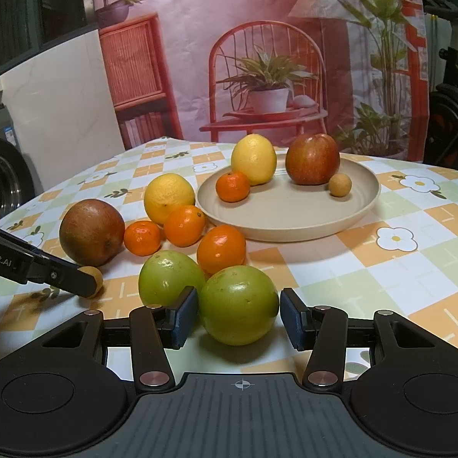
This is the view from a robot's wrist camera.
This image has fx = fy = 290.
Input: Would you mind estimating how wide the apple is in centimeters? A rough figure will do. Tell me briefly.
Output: That'd be about 6 cm.
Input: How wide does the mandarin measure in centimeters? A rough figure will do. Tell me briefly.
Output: I'd estimate 4 cm.
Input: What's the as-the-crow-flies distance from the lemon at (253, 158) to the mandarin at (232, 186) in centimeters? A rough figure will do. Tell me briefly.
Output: About 5 cm apart.
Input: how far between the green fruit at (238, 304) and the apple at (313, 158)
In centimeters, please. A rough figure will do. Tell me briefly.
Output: Roughly 22 cm in a straight line.
